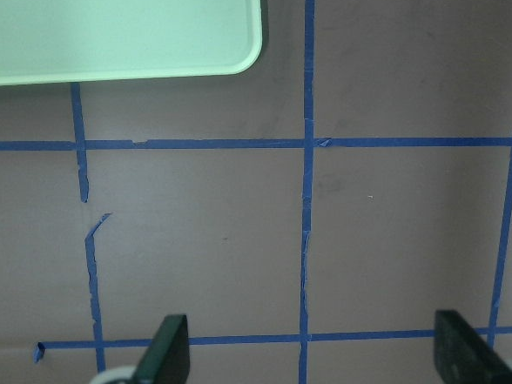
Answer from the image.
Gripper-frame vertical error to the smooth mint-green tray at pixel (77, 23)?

You need 18.4 cm up.

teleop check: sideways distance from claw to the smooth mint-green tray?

Maybe 21.4 cm left.

